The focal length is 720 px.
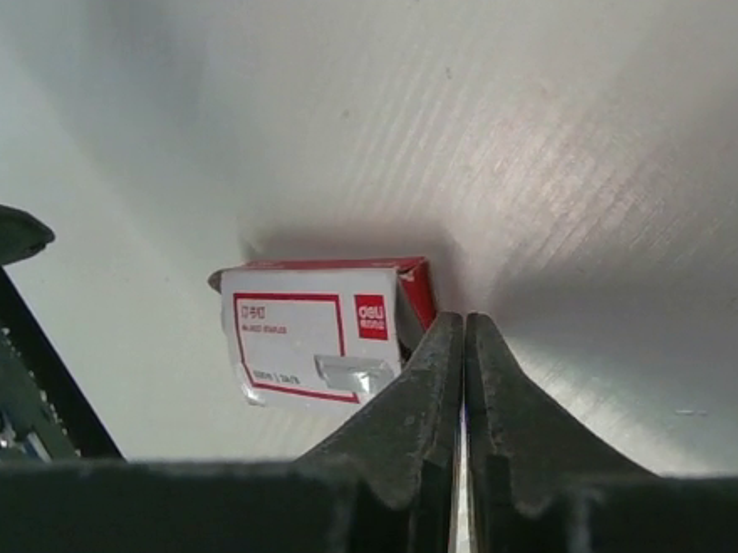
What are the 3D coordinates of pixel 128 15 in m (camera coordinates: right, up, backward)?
(-0.070, 0.077, -0.220)

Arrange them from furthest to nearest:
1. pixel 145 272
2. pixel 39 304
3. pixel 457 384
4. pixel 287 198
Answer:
pixel 39 304 > pixel 145 272 > pixel 287 198 > pixel 457 384

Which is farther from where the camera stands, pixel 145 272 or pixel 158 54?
pixel 145 272

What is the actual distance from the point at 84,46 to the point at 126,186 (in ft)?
0.154

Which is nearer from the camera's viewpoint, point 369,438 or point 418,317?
point 369,438

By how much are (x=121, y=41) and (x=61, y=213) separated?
100 mm

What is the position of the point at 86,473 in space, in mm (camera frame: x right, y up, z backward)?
(-13, -9, -37)

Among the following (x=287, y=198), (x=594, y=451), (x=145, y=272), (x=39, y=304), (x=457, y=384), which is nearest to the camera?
(x=594, y=451)

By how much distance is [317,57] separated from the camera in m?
0.165

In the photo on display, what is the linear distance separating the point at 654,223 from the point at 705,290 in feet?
0.046

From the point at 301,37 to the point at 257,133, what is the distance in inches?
1.26

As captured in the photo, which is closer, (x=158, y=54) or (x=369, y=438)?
(x=369, y=438)

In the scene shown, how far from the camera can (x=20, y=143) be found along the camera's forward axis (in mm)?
311

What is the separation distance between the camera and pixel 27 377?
1.304 ft

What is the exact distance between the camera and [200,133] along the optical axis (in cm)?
21.1

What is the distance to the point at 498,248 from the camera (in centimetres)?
14.3

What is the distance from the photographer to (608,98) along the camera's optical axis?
0.116 meters

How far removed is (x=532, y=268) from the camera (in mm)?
139

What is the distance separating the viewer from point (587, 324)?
0.437 ft

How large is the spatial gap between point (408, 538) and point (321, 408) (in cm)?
13.4

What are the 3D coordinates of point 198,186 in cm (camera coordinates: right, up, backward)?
(-4.9, 2.7, -22.0)

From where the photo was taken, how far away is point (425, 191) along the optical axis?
0.153 m

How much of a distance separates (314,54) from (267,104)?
2.4 cm
